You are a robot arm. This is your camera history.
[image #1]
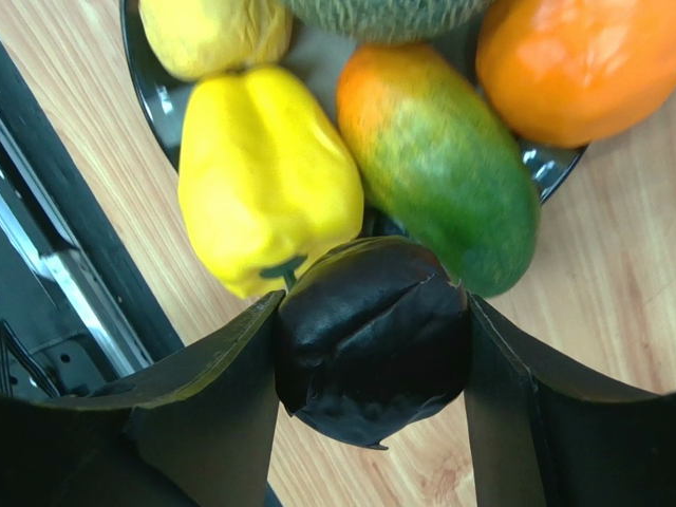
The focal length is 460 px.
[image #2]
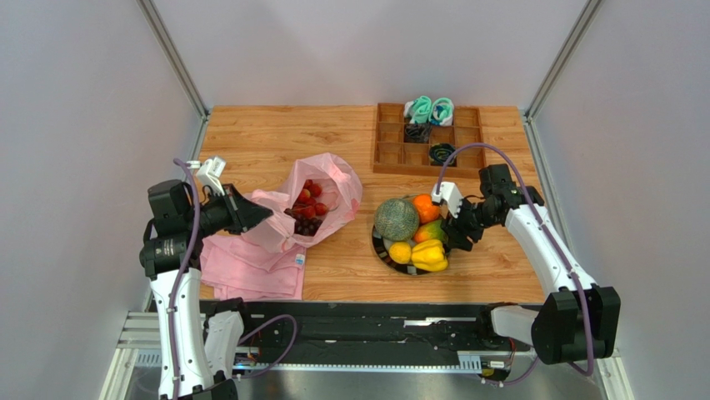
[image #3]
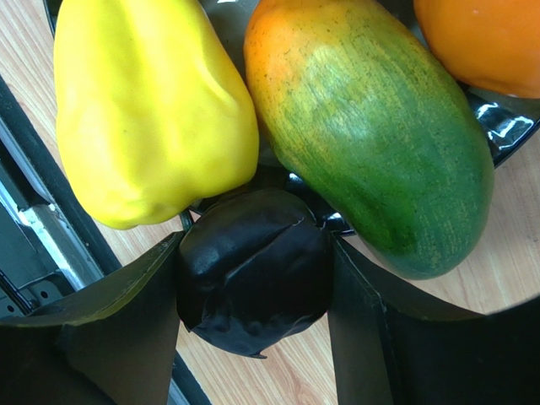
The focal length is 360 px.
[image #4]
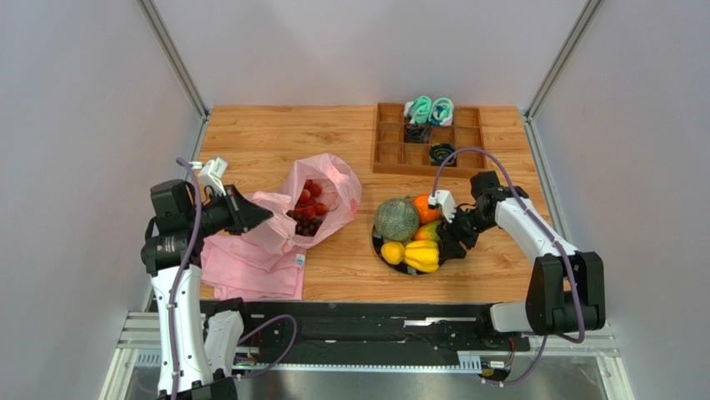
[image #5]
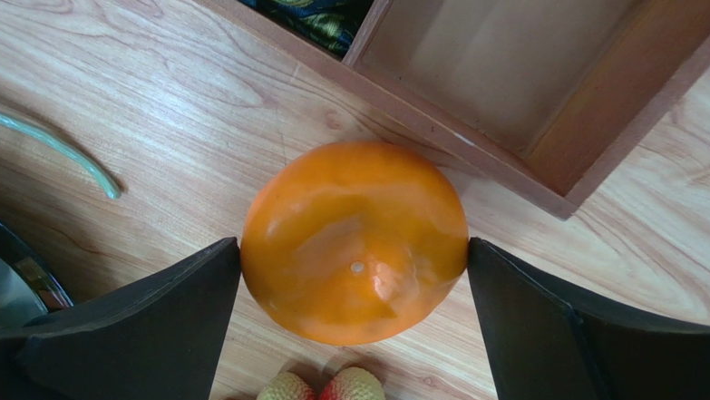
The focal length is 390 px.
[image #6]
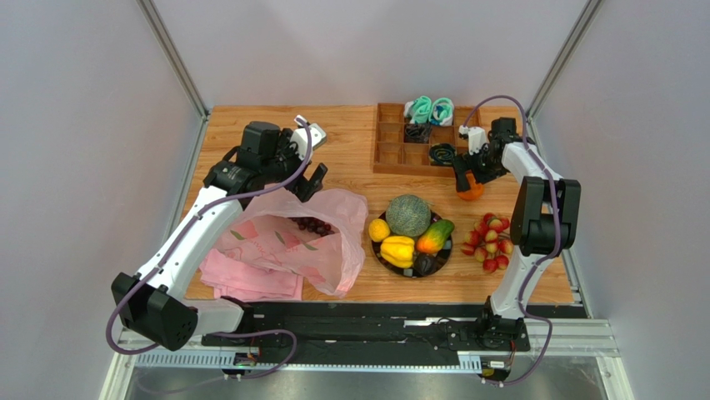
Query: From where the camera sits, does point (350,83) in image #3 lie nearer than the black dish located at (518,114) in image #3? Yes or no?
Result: yes
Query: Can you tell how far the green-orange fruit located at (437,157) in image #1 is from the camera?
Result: 17.0 centimeters
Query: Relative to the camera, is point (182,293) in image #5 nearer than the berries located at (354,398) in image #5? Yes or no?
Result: yes
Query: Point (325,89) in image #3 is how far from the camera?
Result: 11.3 centimeters
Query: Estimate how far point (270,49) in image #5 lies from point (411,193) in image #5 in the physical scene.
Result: 8.8 centimeters
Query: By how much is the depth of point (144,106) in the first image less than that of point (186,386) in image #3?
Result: 6.3 centimeters
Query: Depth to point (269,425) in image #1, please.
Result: 12.4 centimeters
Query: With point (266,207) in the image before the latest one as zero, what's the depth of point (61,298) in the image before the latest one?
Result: 6.6 centimeters
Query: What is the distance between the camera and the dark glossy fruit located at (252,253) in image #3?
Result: 11.7 centimeters
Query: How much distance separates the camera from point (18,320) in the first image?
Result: 28.9 centimeters
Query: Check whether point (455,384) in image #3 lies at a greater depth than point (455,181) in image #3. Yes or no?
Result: no
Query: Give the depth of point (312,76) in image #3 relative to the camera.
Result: 11.4 centimeters
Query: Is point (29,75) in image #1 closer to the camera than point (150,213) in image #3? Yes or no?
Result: no
